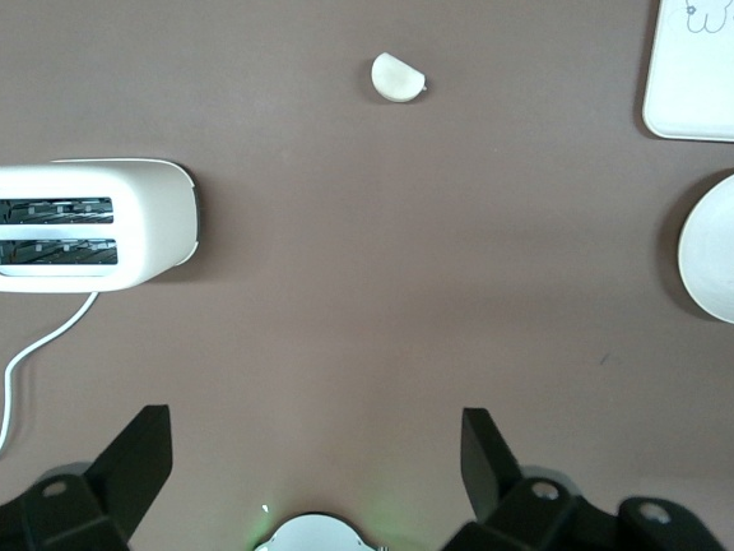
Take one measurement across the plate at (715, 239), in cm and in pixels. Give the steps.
True size ≈ 15.9 cm
Edges: (714, 188), (714, 315)
Apparent size = 315 - 188 = 127 px
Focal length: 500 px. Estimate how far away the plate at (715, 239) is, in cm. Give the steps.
Distance = focal length * true size / apparent size = 500 * 15.9 / 127 = 62.6 cm
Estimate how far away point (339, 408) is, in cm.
68.4
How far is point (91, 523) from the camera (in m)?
0.087
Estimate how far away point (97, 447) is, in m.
0.712
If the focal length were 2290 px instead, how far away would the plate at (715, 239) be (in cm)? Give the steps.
Distance = focal length * true size / apparent size = 2290 * 15.9 / 127 = 286.7 cm
